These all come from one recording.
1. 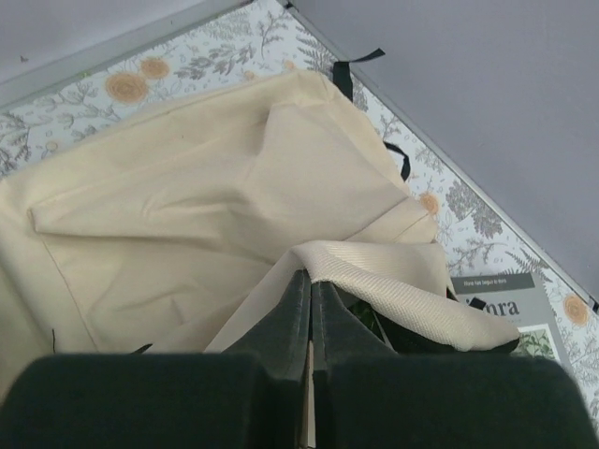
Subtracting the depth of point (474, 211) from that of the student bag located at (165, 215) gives -19.9 cm.
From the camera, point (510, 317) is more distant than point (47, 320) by 13.9 cm.
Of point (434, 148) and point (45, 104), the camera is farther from point (434, 148).
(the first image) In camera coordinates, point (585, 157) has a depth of 48.1 cm.
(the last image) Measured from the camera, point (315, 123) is 37.2 cm away.
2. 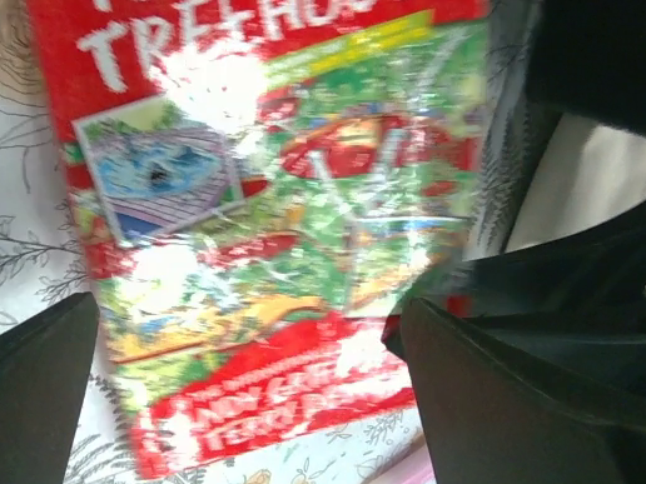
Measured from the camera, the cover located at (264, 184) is 15.8 cm away.
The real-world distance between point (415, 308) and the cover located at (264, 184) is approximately 5.5 cm.
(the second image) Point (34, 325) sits 11.0 cm from the camera.
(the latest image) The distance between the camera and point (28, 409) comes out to 9.8 cm.
